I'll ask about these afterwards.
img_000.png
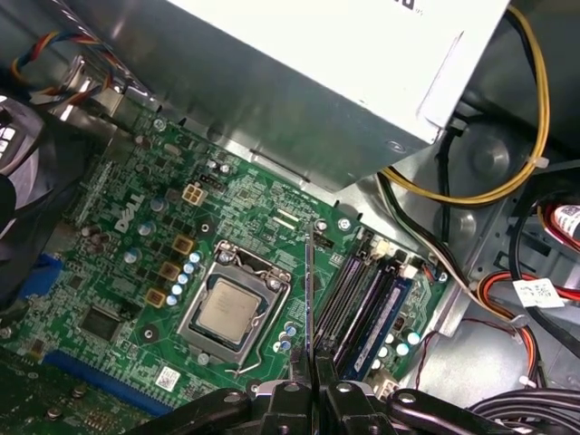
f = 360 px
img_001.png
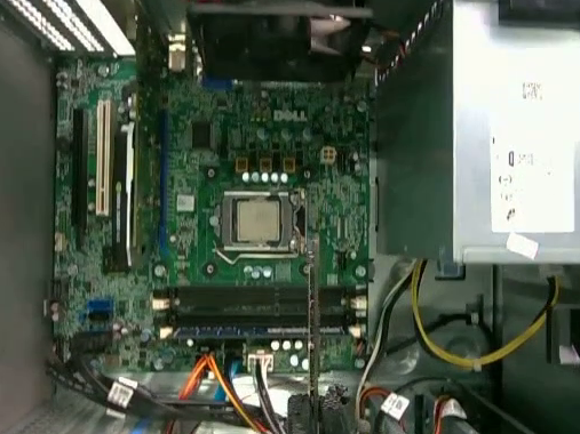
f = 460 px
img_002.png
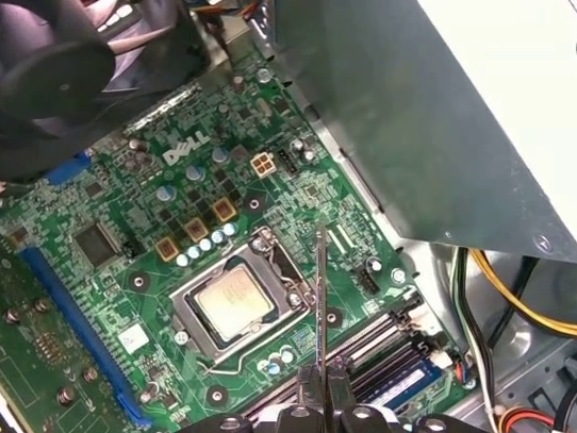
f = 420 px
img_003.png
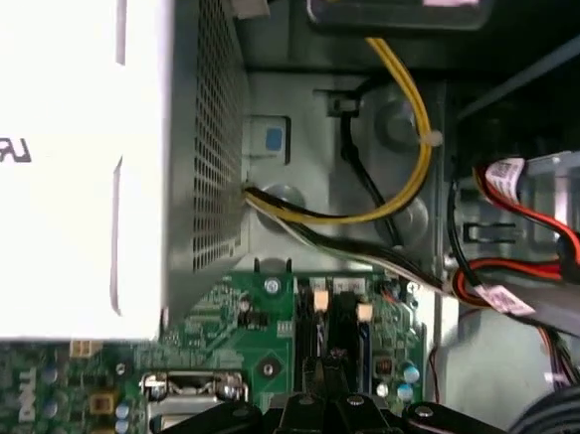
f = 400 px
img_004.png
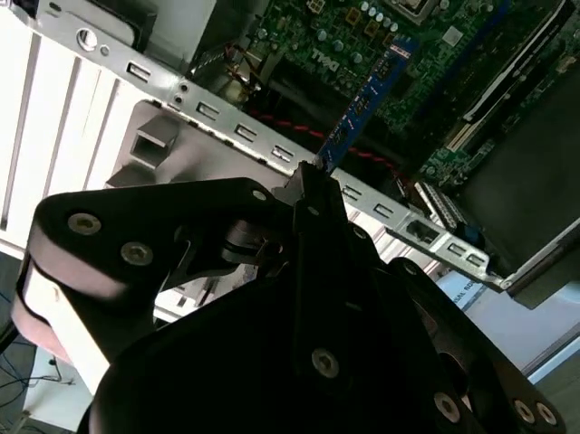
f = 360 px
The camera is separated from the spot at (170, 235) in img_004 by 3.3 in.
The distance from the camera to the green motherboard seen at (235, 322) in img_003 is 8.0 in.
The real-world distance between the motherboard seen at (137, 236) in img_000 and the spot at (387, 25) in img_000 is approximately 7.5 in.
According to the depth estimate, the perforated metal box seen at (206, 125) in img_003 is 3.6 in from the camera.
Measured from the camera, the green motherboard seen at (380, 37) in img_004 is 11.8 in away.
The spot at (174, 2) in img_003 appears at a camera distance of 2.5 in.
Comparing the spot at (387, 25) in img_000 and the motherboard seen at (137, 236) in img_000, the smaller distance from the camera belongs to the spot at (387, 25) in img_000.
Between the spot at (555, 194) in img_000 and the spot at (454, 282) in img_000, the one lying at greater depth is the spot at (454, 282) in img_000.
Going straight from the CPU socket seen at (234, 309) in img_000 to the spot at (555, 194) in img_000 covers 7.5 in.
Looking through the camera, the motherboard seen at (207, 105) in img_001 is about 14.2 in away.
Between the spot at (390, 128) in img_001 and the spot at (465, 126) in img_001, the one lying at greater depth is the spot at (390, 128) in img_001.
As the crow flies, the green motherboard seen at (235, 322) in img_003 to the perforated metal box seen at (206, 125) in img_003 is 5.3 in.
